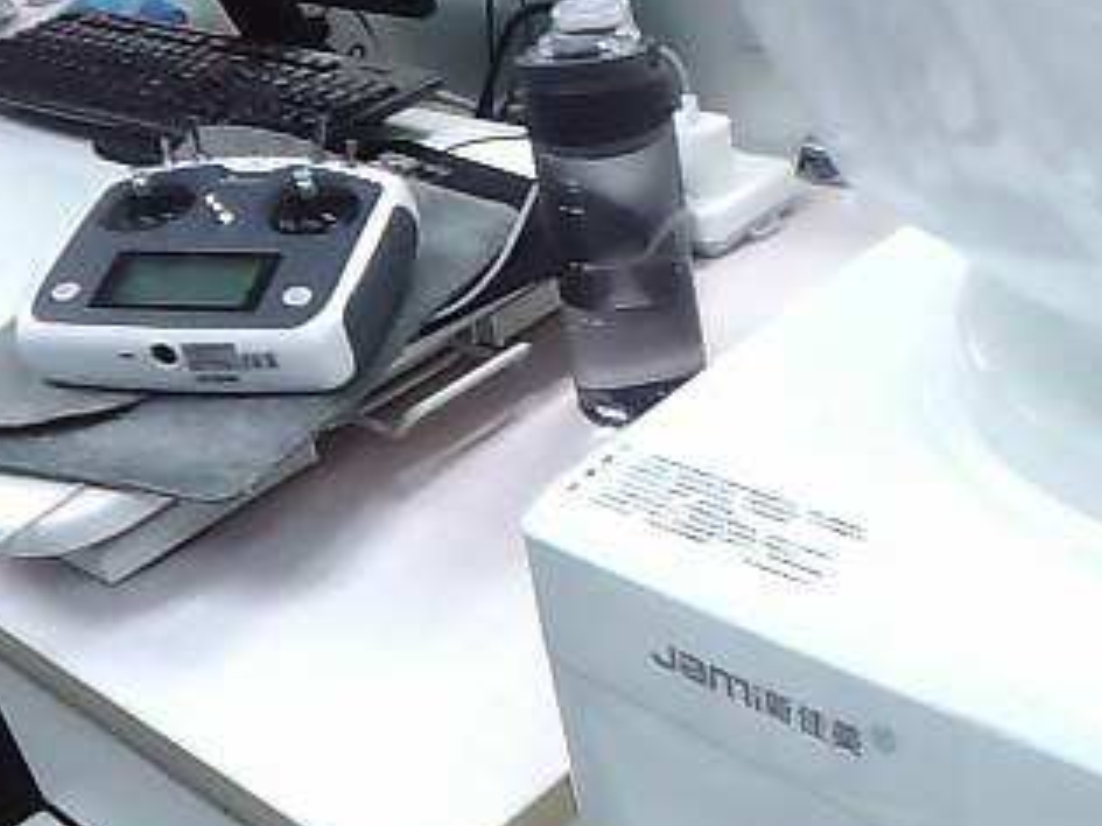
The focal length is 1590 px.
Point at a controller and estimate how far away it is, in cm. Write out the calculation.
Location: (232, 271)
Edge pixels: (48, 270), (408, 280)
Size in the image = √((408 − 48)² + (280 − 270)²) = 360 px
True size ≈ 17.3 cm
Distance from the camera = focal length × true size / size in the image = 1590 × 17.3 / 360 = 76.4 cm
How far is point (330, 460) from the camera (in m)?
0.835
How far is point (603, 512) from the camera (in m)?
0.376
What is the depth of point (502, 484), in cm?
79.3
